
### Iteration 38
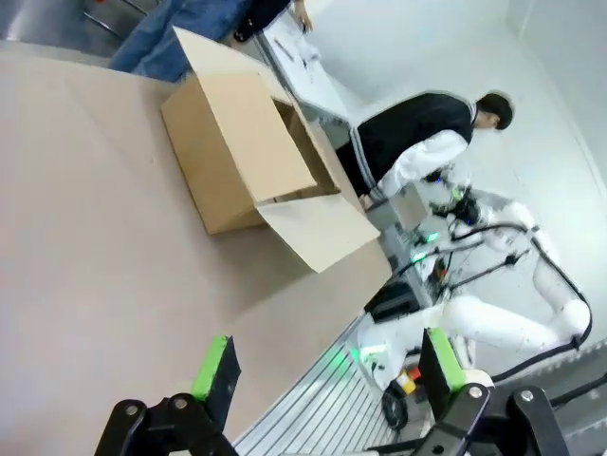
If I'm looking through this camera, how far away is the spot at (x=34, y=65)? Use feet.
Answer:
1.1

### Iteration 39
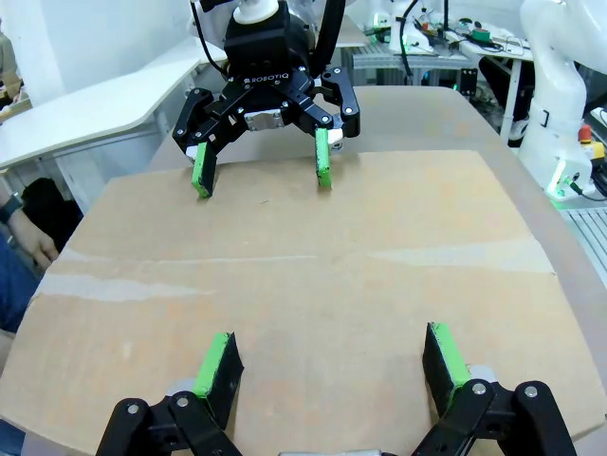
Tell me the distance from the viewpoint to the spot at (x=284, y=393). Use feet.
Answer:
0.4
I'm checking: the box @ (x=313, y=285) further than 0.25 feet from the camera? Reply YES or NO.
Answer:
YES
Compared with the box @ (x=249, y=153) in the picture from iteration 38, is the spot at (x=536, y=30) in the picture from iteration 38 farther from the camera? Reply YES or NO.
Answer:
YES
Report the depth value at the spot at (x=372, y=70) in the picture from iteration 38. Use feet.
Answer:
8.9
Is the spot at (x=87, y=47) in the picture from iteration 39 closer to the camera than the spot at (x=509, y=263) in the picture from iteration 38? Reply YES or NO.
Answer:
YES
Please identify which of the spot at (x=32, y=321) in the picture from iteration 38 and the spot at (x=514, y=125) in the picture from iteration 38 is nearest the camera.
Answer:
spot at (x=32, y=321) in the picture from iteration 38
